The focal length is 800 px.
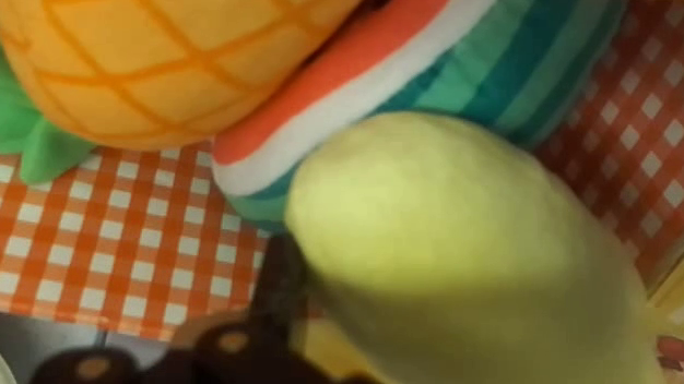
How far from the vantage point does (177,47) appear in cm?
14.9

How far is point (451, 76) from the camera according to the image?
5.80 inches

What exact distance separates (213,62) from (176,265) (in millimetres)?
82

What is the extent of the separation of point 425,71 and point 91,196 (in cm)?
11.5

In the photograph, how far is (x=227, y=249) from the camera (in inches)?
8.95

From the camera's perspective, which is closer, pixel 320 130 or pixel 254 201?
pixel 320 130

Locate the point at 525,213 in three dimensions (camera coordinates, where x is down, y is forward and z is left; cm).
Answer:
(0.4, 14.1, -3.2)

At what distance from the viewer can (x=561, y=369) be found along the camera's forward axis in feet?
0.472

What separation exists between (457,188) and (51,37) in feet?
0.268

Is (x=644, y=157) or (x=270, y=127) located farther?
(x=644, y=157)

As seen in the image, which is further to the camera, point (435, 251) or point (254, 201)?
point (254, 201)

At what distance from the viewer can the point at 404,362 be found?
0.143 m

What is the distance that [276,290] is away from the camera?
0.133 meters

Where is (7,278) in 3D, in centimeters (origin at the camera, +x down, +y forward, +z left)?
(2.1, 20.1, 8.3)

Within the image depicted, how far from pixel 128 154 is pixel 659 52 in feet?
0.486

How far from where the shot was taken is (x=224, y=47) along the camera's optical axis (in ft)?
0.494

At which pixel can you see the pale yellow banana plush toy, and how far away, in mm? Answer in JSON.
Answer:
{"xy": [468, 259], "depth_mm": 136}

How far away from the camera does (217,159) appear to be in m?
0.197
